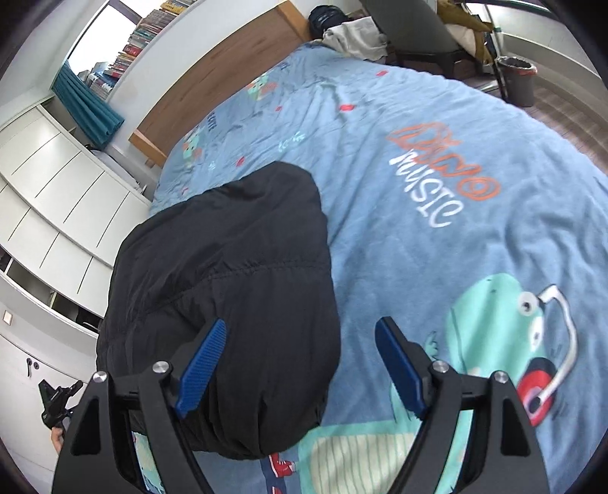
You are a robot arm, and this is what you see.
depth from camera for the surface at (268, 409)
Roughly is fine.
133 millimetres
depth from camera for the surface at (386, 429)
Roughly is fine.
155 millimetres
depth from camera for the surface at (208, 127)
Roughly is fine.
1189 millimetres
